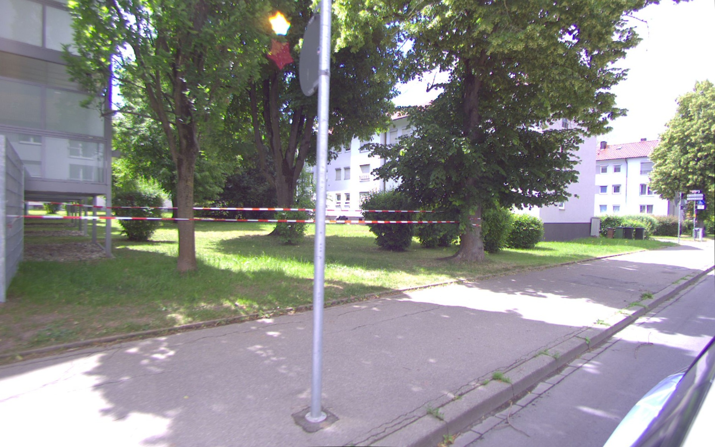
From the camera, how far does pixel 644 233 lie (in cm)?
2683

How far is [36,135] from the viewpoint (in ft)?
25.4

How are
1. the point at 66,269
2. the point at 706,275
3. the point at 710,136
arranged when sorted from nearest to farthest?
the point at 66,269, the point at 706,275, the point at 710,136

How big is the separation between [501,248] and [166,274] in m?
13.0

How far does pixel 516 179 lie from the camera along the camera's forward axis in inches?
372

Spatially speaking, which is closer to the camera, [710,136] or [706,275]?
[706,275]

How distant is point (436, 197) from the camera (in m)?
11.1

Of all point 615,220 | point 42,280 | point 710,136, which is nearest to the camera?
point 42,280

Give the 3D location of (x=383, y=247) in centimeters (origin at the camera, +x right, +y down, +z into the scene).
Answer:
(122, 107, 1452)

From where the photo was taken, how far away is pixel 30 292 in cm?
484

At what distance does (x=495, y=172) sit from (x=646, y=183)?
158ft

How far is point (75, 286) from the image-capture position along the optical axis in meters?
5.22

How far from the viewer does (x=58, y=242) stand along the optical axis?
11358 mm

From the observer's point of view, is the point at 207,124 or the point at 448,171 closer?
the point at 207,124

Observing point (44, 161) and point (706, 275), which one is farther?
point (706, 275)

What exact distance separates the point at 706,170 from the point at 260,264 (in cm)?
4833

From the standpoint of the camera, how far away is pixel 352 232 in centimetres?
2107

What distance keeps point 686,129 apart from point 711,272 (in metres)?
38.1

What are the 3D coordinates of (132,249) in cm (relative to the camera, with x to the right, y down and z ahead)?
(-600, 80, 1006)

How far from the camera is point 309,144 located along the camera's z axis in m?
16.7

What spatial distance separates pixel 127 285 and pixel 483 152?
7.80 m

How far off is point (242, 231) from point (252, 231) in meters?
0.47

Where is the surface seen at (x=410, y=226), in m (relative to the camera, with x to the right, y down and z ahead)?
(2.22, 0.26, 14.10)
